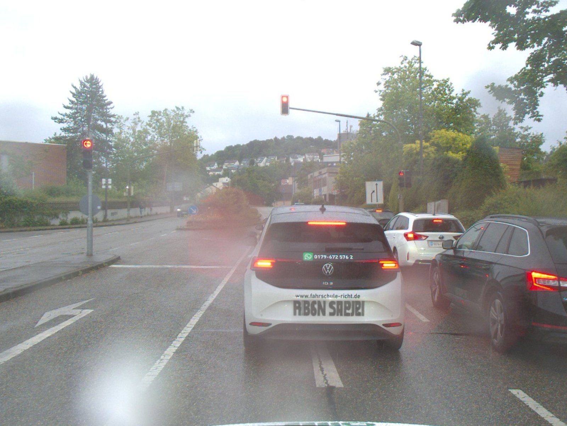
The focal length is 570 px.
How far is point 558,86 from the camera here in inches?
585

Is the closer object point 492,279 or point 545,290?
point 545,290

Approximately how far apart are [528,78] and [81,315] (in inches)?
509

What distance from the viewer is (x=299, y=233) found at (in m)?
5.78

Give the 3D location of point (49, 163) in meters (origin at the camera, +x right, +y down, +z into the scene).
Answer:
(-31.63, -6.34, 78.48)

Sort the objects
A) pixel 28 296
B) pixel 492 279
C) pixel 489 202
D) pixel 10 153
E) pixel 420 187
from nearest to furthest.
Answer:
pixel 492 279, pixel 28 296, pixel 489 202, pixel 420 187, pixel 10 153

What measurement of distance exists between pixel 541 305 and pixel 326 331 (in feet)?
6.95

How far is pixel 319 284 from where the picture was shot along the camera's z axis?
5.76 meters

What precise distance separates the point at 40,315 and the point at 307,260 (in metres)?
4.62

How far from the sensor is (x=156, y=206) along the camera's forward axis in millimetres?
71002

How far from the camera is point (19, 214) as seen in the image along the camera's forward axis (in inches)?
1636

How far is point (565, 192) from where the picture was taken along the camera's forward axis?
803 inches

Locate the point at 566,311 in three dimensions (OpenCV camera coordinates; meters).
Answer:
(2.72, 0.90, 5.43)

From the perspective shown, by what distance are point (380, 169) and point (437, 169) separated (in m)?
15.9

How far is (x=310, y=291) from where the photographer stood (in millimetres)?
5695

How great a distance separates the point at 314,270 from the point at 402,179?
78.9 feet

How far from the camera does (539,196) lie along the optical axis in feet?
67.4

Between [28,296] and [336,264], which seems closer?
[336,264]

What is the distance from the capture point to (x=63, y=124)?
3142 inches

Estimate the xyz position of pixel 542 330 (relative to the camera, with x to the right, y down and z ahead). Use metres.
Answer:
(2.54, 1.10, 5.56)

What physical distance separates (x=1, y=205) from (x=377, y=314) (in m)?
41.0

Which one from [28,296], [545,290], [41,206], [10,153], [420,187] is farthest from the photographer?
[10,153]

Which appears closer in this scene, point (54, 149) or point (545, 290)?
point (545, 290)
